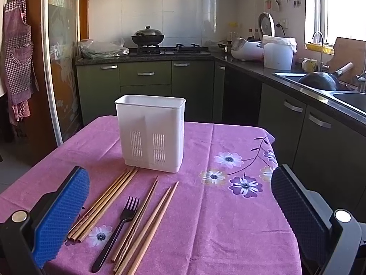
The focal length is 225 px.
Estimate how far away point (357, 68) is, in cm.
94.9
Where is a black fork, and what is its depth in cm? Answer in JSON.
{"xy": [117, 231], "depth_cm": 32.0}
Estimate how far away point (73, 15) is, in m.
1.80
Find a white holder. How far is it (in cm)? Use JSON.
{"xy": [151, 132], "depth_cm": 46.0}
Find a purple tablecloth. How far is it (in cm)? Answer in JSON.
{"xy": [216, 231], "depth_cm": 32.5}
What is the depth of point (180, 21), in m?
2.39
